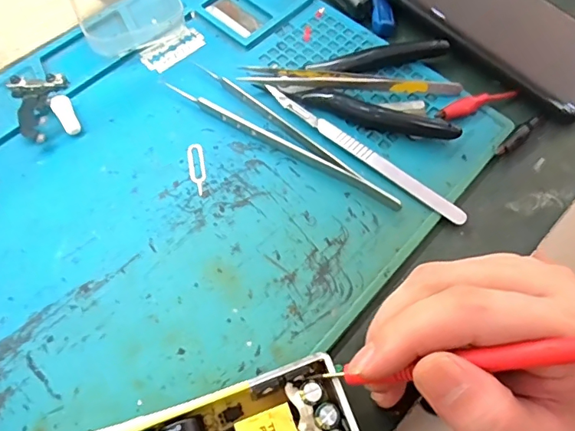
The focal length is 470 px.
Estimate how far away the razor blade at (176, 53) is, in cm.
30.0
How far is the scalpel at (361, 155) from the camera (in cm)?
26.9
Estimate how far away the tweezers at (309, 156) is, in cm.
26.9
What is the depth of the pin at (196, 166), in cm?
26.2
